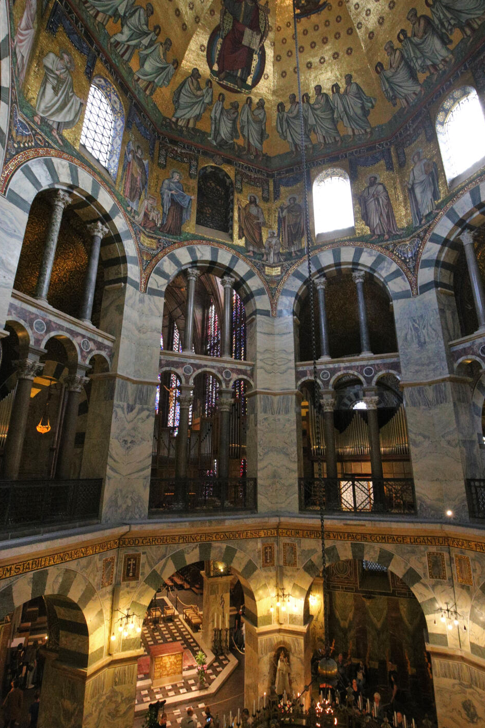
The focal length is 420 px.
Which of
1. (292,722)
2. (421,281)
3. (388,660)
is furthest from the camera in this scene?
(388,660)

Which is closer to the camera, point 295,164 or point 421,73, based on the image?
point 421,73

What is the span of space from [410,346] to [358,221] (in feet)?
15.7

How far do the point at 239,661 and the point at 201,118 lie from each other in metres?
19.8

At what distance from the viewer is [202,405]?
2266cm

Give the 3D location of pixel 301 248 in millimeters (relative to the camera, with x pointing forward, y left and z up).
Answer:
(14332, -2038, 3979)

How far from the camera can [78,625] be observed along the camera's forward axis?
915 cm

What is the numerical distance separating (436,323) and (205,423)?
42.9 feet

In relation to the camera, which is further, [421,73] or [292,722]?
[421,73]

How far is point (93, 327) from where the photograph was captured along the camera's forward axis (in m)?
10.6

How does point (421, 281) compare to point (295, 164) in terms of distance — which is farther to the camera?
point (295, 164)

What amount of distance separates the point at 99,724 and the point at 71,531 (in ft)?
13.3

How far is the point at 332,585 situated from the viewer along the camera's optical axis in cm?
1632

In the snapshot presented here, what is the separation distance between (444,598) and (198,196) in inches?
545

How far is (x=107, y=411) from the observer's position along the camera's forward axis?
10848 millimetres

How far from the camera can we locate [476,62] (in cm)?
1114

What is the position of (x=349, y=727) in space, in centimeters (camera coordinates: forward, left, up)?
(936, -238, -805)

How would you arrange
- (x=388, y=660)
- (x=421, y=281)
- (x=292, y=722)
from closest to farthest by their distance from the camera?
1. (x=292, y=722)
2. (x=421, y=281)
3. (x=388, y=660)

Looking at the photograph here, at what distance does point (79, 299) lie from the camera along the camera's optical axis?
45.3 feet

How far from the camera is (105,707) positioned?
9.02 meters

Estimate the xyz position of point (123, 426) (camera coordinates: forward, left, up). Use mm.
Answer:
(10878, 3076, -1598)

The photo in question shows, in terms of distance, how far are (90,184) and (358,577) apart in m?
16.1

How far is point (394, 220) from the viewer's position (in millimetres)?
13104
